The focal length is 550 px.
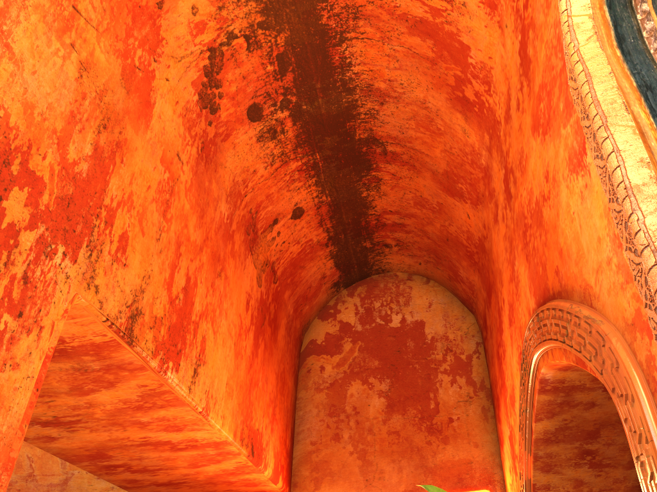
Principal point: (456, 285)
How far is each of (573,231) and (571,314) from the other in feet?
1.17

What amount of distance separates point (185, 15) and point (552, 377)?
3102 millimetres

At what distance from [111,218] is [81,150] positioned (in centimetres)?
33

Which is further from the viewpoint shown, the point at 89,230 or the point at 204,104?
the point at 204,104

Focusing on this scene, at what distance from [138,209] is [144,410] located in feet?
4.01

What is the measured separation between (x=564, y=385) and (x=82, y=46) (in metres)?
3.03

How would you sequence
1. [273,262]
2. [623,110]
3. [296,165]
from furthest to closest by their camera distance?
[273,262]
[296,165]
[623,110]

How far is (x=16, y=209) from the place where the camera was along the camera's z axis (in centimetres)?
191

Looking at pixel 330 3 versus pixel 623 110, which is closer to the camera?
pixel 623 110

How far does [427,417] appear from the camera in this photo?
5664 millimetres

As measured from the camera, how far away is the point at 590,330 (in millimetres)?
2099

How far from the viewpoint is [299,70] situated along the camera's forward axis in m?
4.14

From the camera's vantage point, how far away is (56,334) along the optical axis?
2.07 meters

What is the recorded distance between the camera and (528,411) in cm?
362

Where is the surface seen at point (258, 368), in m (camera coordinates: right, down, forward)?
(-1.66, 0.70, 4.54)

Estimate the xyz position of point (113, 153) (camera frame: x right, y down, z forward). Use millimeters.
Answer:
(-1636, -618, 2560)

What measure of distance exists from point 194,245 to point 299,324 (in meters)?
2.65

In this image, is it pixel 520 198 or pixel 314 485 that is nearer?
pixel 520 198

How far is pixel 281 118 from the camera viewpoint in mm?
4314

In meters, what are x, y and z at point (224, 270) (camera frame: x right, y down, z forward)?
(-1.69, -0.11, 3.91)

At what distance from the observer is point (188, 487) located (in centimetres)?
456

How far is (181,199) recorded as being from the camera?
10.8 ft

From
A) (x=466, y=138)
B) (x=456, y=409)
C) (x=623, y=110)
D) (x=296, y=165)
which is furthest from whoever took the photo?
(x=456, y=409)
